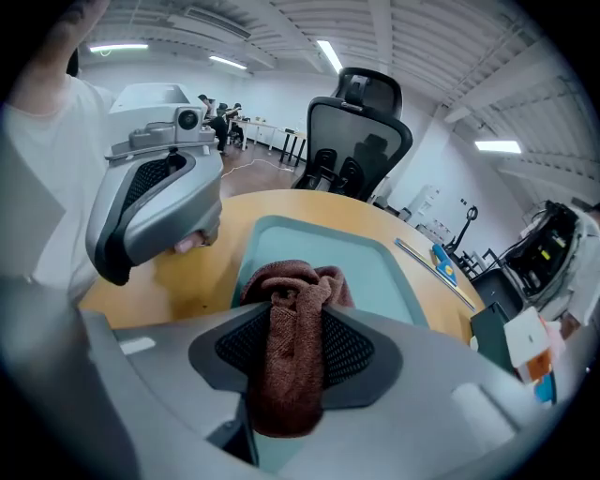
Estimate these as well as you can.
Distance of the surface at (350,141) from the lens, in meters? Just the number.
0.571
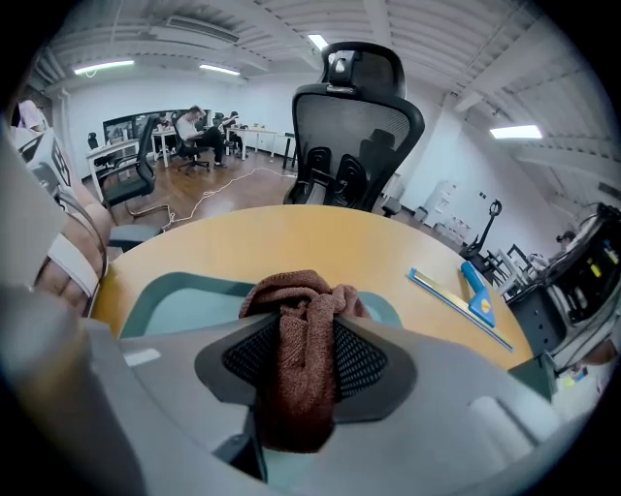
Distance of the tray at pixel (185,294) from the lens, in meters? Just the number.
0.108
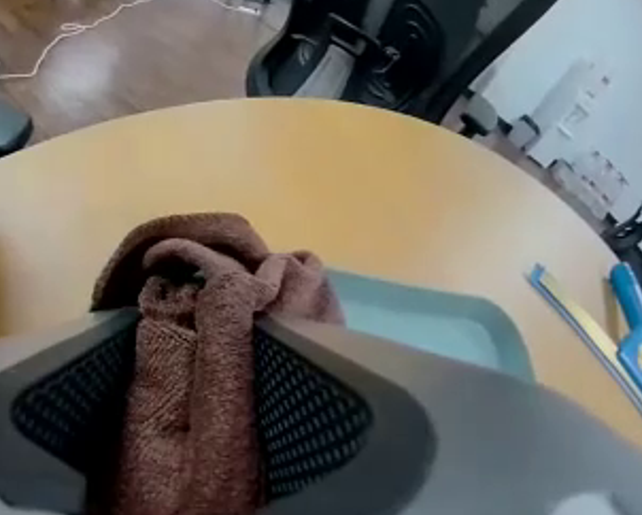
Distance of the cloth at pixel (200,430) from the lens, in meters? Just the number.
0.091
